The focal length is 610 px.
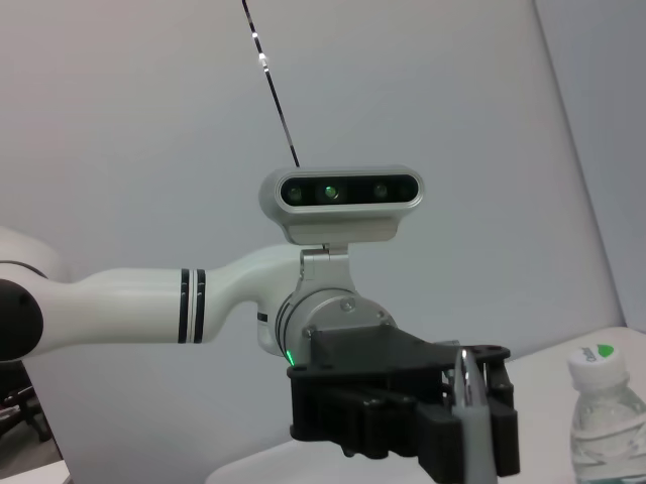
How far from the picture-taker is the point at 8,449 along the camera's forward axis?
9.356ft

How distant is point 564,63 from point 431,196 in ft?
0.762

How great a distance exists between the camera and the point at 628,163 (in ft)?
2.358

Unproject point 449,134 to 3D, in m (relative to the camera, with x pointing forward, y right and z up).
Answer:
(0.813, 0.159, 0.145)

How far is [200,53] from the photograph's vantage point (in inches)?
30.60

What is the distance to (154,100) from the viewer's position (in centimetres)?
76.5

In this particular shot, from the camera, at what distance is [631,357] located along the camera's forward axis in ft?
2.451

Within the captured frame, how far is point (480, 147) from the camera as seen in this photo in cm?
81.7

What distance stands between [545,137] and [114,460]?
703 millimetres

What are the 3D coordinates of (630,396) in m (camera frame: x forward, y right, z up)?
(0.374, 0.182, -0.093)

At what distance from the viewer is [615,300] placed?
85.5 centimetres

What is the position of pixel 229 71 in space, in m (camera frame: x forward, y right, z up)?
(0.784, -0.128, 0.221)

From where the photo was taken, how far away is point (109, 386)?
2.558 feet

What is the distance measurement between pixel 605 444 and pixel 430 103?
53.5 centimetres

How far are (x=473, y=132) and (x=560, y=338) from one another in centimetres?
31.3

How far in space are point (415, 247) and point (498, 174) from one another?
0.482ft

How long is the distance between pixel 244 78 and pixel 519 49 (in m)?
0.359

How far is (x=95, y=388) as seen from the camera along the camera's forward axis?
776 millimetres
